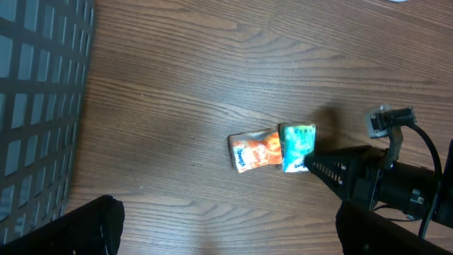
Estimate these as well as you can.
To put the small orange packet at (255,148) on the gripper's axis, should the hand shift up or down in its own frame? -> down
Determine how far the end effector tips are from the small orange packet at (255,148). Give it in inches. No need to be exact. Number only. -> 10
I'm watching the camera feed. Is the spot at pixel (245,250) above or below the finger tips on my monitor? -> below
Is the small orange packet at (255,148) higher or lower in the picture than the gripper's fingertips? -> higher
